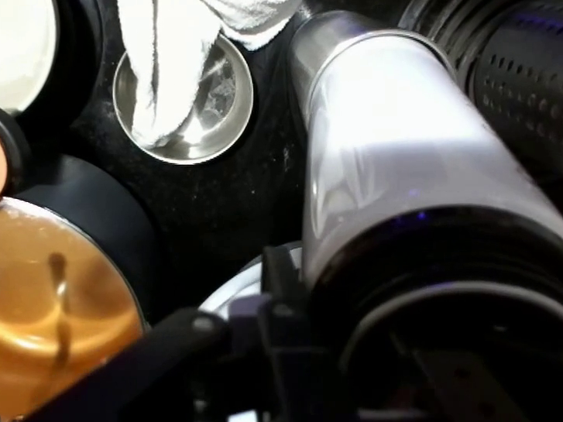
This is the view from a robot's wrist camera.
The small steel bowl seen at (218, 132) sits 48 centimetres from the camera.
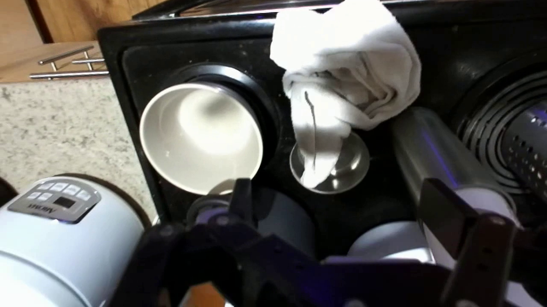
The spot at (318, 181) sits 44 centimetres from the camera.
